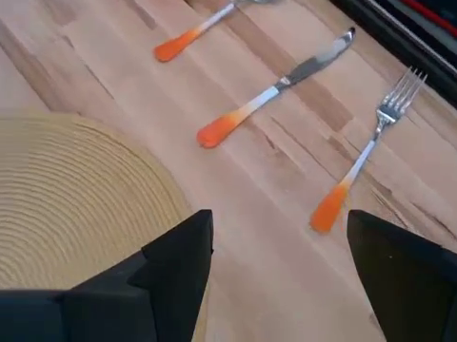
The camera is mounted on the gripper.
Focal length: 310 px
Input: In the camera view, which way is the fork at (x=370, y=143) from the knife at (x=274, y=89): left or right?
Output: Right
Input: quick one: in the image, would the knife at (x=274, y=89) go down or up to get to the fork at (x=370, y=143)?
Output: Down
